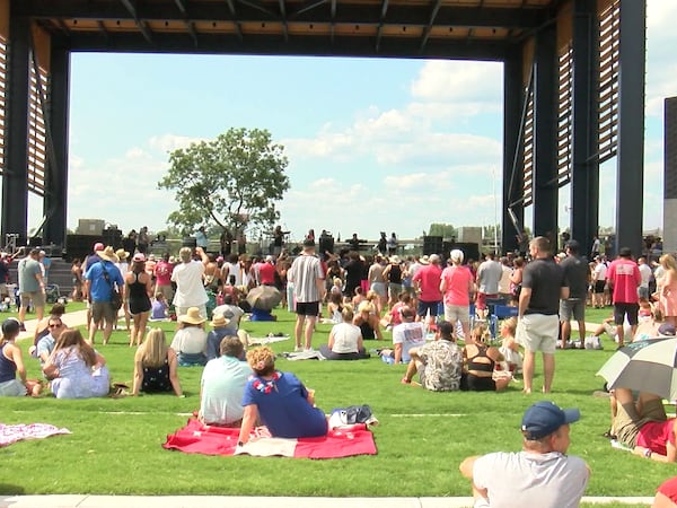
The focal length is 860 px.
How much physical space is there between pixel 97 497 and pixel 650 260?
24883mm

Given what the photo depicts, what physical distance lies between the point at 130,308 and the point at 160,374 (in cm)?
465

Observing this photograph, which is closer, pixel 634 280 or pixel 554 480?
pixel 554 480

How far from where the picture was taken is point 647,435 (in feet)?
22.4

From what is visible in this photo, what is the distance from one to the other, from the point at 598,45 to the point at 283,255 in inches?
545

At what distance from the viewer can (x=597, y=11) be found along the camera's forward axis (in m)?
30.8

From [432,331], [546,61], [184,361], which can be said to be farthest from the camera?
[546,61]

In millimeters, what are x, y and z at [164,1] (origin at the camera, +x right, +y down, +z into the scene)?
(-6815, -9862, 33572)

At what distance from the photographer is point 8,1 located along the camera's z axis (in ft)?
111

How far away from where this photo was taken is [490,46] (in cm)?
3887

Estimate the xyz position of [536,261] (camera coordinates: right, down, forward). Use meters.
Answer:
(2.25, 0.08, 9.67)

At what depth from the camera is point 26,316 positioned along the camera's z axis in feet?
67.4

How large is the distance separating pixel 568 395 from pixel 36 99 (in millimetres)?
32843

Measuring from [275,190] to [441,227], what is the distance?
29.9m

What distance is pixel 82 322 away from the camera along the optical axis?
64.1ft

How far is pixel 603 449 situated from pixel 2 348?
6284 mm

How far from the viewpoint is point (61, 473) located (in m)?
6.08

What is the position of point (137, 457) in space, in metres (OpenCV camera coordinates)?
(-1.54, 1.56, 6.57)

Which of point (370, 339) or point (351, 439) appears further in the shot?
point (370, 339)

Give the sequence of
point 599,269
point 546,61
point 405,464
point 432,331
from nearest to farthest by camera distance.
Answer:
1. point 405,464
2. point 432,331
3. point 599,269
4. point 546,61

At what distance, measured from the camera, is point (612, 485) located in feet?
19.1

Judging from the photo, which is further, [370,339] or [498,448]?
[370,339]

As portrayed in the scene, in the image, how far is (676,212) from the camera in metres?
35.7
